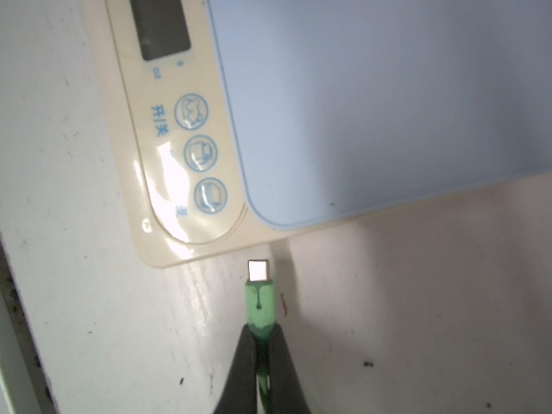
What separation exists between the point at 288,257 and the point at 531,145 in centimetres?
9.6

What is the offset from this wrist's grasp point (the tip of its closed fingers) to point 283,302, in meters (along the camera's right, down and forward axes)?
(0.009, -0.010, 0.009)

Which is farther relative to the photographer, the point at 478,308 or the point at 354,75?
the point at 478,308

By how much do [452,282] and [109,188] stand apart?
0.157 metres

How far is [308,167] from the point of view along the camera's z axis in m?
0.085

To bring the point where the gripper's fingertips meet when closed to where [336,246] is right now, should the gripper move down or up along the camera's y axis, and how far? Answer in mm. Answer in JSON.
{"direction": "up", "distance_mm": 34}

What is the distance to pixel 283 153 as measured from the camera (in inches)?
3.30

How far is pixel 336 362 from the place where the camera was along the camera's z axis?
107 mm

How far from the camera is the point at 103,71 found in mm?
96

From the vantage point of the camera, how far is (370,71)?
0.278 ft

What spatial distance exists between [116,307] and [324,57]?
130mm

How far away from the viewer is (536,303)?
4.30 inches

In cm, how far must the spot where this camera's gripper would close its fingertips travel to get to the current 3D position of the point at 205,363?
3.2

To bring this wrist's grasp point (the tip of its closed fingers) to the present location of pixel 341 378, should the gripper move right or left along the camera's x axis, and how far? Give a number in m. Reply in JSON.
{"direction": "right", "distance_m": 0.035}

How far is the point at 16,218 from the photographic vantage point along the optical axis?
3.88 inches

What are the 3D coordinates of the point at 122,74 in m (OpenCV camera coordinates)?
(-0.064, -0.052, 0.092)

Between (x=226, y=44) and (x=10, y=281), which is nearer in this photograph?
(x=226, y=44)

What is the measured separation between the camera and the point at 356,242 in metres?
0.105

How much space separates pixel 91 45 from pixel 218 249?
100 mm

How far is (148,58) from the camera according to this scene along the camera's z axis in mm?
90

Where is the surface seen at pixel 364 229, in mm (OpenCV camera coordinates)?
(39, 9, 105)

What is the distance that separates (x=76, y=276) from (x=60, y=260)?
0.010 meters

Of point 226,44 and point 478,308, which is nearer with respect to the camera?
point 226,44

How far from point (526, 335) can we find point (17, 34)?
0.847ft

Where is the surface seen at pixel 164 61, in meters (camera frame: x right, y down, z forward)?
(-0.045, -0.055, 0.090)
